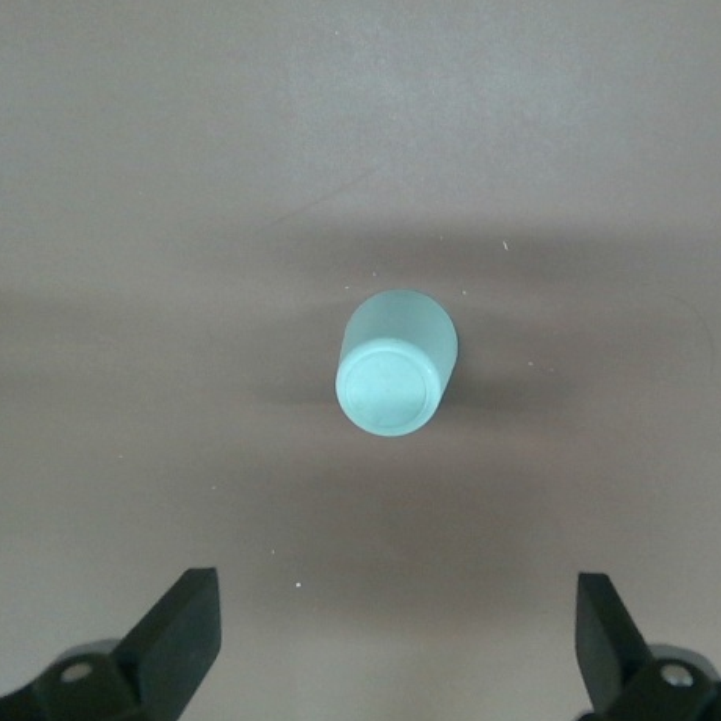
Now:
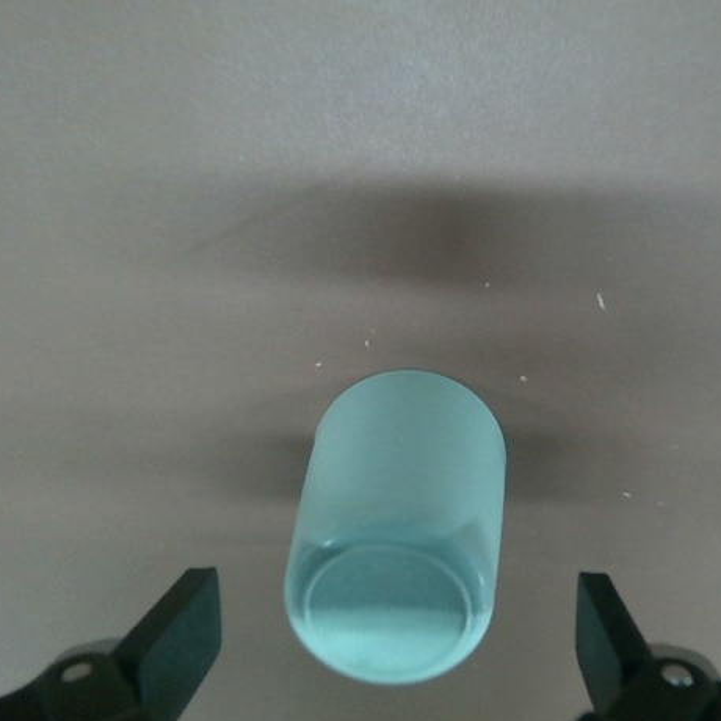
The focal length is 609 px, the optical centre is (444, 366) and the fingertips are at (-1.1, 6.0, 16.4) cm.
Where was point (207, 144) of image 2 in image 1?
[284, 163]
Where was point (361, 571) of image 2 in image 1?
[375, 367]
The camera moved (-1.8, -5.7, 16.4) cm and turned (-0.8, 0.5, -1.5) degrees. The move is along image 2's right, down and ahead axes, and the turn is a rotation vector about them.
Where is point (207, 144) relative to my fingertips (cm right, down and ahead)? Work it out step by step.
In image 1: (284, 163)
Lens distortion: small
Without the rotation = (284, 163) rotated by (0.8, -0.5, 1.5) degrees = (283, 149)
Disparity in x = 283 - 207 = 76 px
Pixels from centre = 283 - 444 = -161 px
Depth = (focal length * move right - pixels from centre * move ahead) / disparity = (609 * (-1.8) - (-161) * 16.4) / 76 = (-1096.2 - (-2640.4)) / 76 = 1544.2 / 76 = 20.3 cm
Right of the camera = (x - centre x) * depth / focal length = (207 - 444) * 20.3 / 609 = -7.9 cm
Down from the camera = (y - centre y) * depth / focal length = (144 - 366) * 20.3 / 609 = -7.4 cm
Offset = (right, down, depth) - fingertips = (-7.9, -7.4, 20.3) - (-1.1, 6.0, 16.4) = (-6.8, -13.4, 3.9) cm
If I closed now, would that point be between the fingertips? no
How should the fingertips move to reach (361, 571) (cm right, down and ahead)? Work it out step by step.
In image 1: (375, 367)
Lens distortion: small
Without the rotation = (375, 367) rotated by (0.8, -0.5, 1.5) degrees = (370, 357)
Disparity in y = 357 - 571 = -214 px
Pixels from centre = 357 - 366 = -9 px
Depth = (focal length * move down - pixels from centre * move ahead) / disparity = (609 * (-5.7) - (-9) * 16.4) / (-214) = (-3471.3 - (-147.6)) / (-214) = -3323.7 / (-214) = 15.5 cm
Right of the camera = (x - centre x) * depth / focal length = (361 - 444) * 15.5 / 609 = -2.1 cm
Down from the camera = (y - centre y) * depth / focal length = (571 - 366) * 15.5 / 609 = 5.2 cm
Offset = (right, down, depth) - fingertips = (-2.1, 5.2, 15.5) - (-1.1, 6.0, 16.4) = (-1.0, -0.8, -0.9) cm
If I closed now, would that point be between the fingertips? yes
